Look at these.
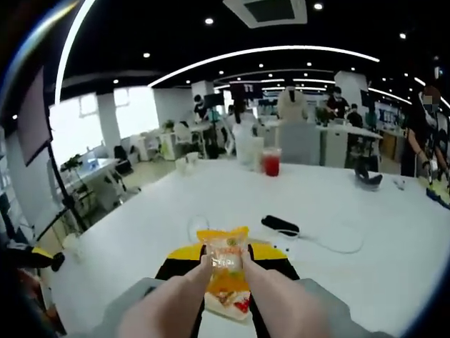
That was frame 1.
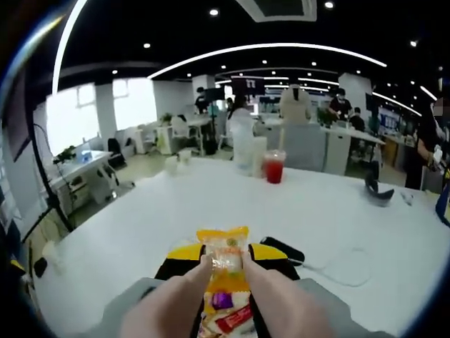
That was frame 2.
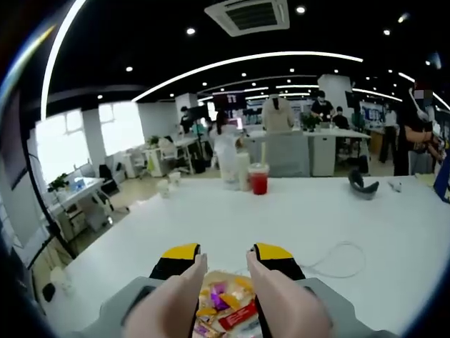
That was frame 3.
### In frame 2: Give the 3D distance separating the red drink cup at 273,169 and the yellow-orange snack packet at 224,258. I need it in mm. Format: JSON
{"result_mm": 520}

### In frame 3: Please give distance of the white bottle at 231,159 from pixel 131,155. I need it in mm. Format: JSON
{"result_mm": 4252}

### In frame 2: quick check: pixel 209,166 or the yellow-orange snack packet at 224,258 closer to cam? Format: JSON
{"result": "yellow-orange snack packet at 224,258"}

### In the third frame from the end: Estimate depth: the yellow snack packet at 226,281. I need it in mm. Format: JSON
{"result_mm": 94}

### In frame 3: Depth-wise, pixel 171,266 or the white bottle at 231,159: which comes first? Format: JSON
{"result": "pixel 171,266"}

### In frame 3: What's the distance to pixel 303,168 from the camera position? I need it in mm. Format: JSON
{"result_mm": 1136}

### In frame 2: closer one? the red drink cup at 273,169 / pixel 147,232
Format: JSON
{"result": "pixel 147,232"}

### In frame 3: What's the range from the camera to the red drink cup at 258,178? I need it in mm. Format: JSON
{"result_mm": 632}

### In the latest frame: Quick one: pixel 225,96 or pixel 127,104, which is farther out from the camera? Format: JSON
{"result": "pixel 127,104"}

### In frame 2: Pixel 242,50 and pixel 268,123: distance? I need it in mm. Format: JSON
{"result_mm": 3036}

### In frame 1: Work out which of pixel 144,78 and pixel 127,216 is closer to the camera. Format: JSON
{"result": "pixel 127,216"}

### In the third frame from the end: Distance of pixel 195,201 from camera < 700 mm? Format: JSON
{"result": true}

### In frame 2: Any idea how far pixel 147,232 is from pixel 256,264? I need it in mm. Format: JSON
{"result_mm": 428}

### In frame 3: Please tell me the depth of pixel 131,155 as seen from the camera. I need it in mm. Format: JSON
{"result_mm": 3880}

